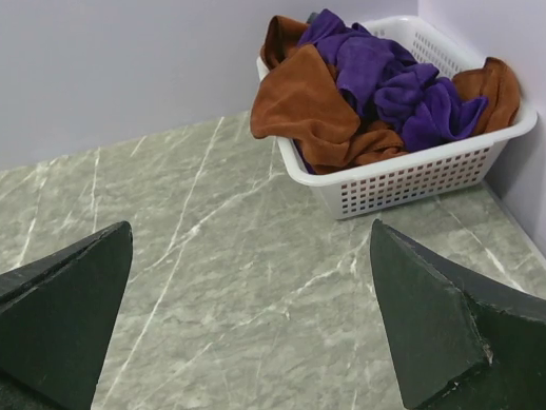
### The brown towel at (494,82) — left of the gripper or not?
No.

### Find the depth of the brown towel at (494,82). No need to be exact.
45 centimetres.

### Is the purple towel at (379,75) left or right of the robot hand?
Right.

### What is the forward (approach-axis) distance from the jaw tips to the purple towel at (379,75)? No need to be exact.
32 centimetres.

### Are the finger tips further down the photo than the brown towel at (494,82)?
Yes.

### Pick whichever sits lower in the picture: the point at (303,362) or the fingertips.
The point at (303,362).

